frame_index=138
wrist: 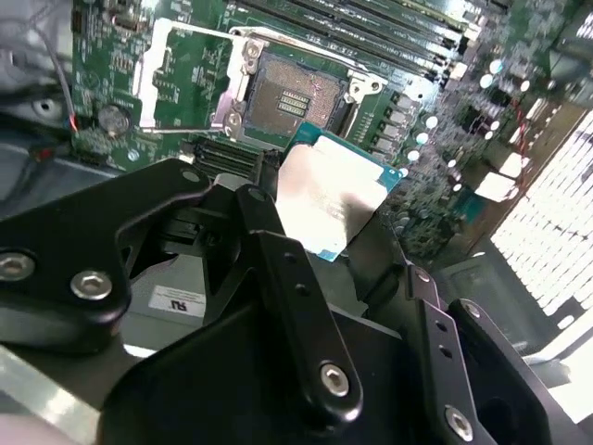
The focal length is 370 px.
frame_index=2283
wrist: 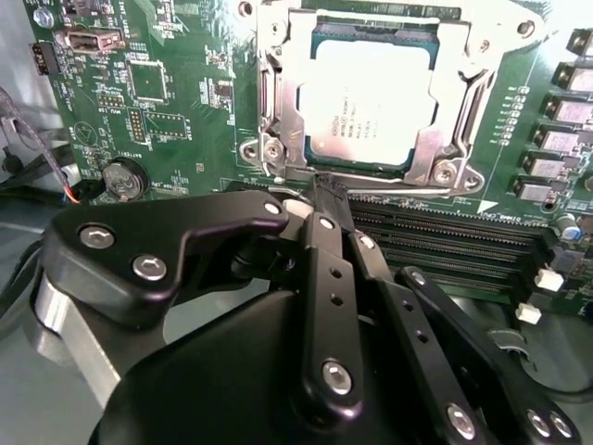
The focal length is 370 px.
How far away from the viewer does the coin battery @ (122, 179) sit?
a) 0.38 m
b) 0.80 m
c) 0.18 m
c) 0.18 m
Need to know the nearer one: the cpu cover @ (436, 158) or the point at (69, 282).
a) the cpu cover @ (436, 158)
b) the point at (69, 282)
b) the point at (69, 282)
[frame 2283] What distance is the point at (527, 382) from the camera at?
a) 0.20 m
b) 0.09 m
b) 0.09 m
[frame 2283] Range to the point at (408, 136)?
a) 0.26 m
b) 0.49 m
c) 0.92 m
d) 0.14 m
d) 0.14 m
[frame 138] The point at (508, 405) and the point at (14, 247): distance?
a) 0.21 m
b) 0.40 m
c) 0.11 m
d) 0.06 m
c) 0.11 m
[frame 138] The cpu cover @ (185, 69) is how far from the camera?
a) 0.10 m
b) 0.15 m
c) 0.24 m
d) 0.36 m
c) 0.24 m
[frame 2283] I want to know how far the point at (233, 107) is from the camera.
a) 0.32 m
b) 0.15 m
b) 0.15 m
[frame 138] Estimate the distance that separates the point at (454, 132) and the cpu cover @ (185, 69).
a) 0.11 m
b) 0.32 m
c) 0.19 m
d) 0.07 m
c) 0.19 m
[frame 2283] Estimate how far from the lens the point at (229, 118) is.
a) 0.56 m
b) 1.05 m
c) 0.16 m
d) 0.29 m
c) 0.16 m
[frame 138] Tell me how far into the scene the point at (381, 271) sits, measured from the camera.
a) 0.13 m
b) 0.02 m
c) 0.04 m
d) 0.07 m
a) 0.13 m
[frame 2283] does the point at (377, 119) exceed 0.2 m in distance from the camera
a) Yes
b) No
b) No
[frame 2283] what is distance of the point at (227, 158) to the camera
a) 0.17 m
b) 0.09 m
a) 0.17 m
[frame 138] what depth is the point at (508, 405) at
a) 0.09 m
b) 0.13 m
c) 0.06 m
a) 0.09 m
